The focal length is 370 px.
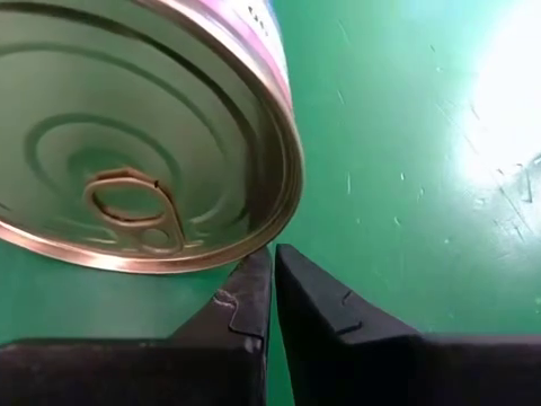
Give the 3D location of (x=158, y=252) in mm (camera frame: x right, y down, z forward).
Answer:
(-33, 14, 106)

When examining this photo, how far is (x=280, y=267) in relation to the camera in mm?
92

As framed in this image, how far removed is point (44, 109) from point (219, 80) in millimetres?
35

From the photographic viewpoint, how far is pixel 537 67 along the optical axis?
0.725ft

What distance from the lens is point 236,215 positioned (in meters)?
0.09

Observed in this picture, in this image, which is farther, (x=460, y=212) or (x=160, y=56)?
(x=460, y=212)

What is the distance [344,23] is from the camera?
0.666 feet

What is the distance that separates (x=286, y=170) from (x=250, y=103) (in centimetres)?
1.9

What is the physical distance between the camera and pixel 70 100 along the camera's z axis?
0.215 feet

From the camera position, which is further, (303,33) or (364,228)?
(303,33)

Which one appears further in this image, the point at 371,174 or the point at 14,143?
the point at 371,174

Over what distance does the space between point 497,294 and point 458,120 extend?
0.09m

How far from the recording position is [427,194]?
0.498 feet

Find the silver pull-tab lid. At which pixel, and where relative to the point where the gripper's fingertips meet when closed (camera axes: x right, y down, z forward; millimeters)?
[99, 134], offset (-37, -32, -37)

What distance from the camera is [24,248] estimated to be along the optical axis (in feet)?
0.34

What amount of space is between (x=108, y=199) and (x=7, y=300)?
0.143ft

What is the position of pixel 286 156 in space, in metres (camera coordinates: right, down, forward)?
(0.003, -0.010, 0.078)

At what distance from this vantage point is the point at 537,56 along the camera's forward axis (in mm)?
227
